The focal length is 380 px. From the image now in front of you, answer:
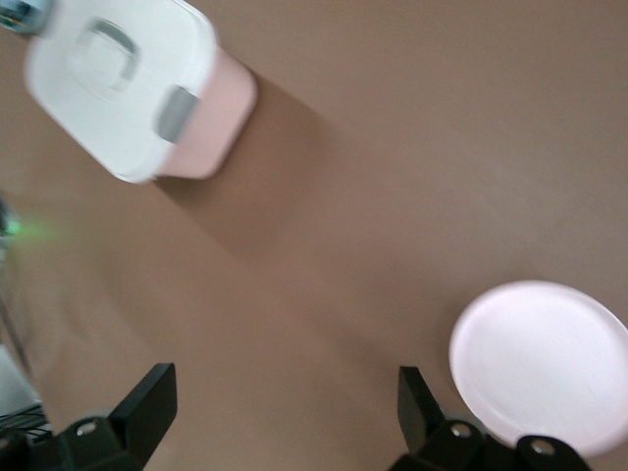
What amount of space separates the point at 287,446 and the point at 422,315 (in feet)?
0.941

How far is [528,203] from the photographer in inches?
17.24

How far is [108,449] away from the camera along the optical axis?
0.322ft

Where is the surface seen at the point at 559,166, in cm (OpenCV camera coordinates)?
(27.5, -8.0, 42.6)

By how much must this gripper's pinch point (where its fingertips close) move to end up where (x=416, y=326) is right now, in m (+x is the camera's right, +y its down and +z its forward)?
(0.140, 0.055, 0.324)

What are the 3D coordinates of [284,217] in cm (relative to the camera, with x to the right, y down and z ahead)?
(-4.9, -3.0, 57.3)

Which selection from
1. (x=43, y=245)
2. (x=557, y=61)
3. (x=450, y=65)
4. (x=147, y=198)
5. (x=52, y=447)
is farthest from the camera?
(x=43, y=245)

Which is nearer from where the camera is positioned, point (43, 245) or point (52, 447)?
point (52, 447)

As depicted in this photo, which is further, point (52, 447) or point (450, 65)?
point (450, 65)

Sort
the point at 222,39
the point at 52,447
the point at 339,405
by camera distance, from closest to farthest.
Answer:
the point at 52,447
the point at 339,405
the point at 222,39

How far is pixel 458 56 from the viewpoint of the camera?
18.68 inches

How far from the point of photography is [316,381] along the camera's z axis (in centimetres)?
54.5

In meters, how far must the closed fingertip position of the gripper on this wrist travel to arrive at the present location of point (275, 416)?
0.462

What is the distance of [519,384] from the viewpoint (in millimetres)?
433

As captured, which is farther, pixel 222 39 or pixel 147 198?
pixel 147 198

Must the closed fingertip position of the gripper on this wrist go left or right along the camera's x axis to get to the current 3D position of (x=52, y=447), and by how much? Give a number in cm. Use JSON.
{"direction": "left", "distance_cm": 6.2}

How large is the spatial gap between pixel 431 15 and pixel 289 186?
0.973ft

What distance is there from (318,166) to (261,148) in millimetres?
104

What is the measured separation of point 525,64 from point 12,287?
3.571ft

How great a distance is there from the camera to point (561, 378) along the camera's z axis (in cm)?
41.6

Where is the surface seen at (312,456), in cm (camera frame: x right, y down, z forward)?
(-0.6, 31.7, 54.4)

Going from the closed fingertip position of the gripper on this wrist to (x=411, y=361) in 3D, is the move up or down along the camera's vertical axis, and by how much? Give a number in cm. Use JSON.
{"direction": "down", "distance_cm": 10.1}

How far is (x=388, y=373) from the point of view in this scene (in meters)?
0.502

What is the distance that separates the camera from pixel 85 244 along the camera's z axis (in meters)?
0.763

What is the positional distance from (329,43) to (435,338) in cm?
43.5

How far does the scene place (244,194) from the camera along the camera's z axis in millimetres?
604

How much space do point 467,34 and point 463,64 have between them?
0.037 meters
